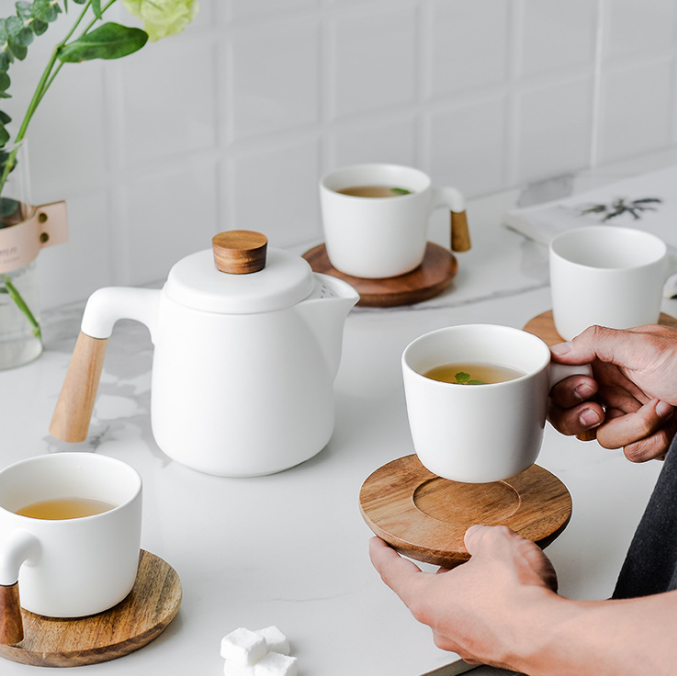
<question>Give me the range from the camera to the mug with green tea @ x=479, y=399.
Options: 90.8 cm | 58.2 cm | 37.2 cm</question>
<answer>90.8 cm</answer>
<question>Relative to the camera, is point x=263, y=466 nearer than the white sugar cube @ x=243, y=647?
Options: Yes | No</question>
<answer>No</answer>
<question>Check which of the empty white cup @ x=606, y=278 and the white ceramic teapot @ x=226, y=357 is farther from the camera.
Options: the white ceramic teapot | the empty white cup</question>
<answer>the empty white cup</answer>
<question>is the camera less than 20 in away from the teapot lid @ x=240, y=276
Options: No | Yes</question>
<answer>No</answer>
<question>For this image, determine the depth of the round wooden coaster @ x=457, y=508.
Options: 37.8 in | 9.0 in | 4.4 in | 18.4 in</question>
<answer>37.8 in</answer>
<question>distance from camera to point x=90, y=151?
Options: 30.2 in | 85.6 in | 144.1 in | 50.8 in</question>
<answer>50.8 in</answer>
